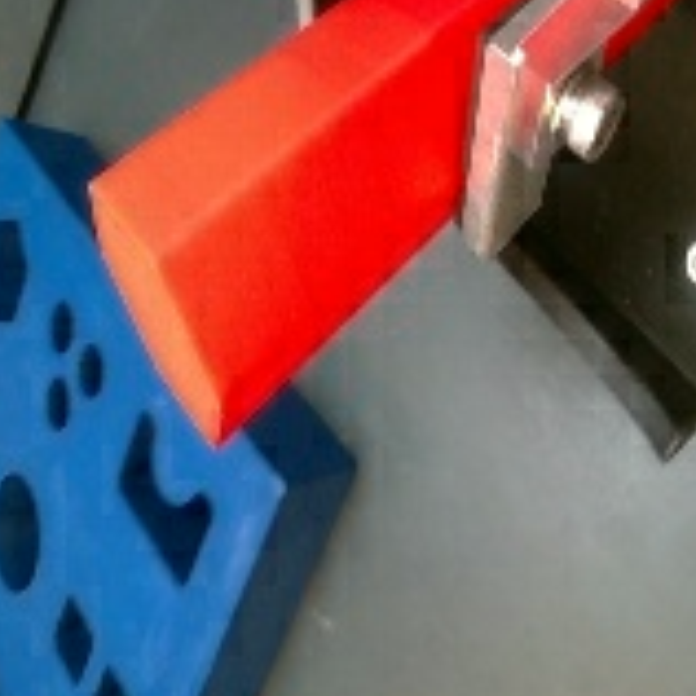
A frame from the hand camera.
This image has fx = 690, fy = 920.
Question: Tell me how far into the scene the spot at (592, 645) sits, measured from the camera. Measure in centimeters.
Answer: About 23.9 centimeters

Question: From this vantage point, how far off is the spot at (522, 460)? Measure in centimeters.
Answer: About 25.2 centimeters

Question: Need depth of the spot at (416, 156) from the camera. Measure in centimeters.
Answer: About 13.3 centimeters

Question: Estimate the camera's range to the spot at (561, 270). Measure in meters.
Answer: About 0.207 meters

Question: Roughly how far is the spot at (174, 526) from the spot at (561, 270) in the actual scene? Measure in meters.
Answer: About 0.184 meters

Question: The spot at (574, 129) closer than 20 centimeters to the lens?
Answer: Yes

